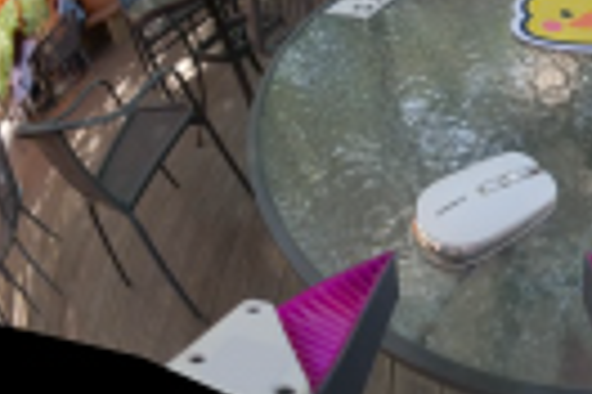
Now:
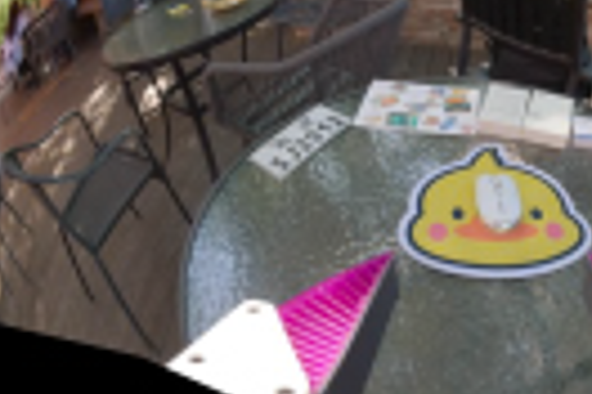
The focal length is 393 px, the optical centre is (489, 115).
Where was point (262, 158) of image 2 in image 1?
[341, 8]
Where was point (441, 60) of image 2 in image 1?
out of view
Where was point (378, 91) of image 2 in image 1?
out of view
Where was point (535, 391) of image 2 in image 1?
out of view
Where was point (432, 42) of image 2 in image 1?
out of view
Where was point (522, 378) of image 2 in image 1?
out of view
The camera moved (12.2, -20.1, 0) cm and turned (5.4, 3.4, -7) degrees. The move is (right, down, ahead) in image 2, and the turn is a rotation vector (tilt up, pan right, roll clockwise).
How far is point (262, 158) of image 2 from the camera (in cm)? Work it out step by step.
In image 1: (341, 8)
Lens distortion: too large to triangulate
Estimated depth ≈ 53.7 cm
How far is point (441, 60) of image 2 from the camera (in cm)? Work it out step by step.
In image 1: out of view, so can't triangulate
Estimated depth ≈ 238.0 cm
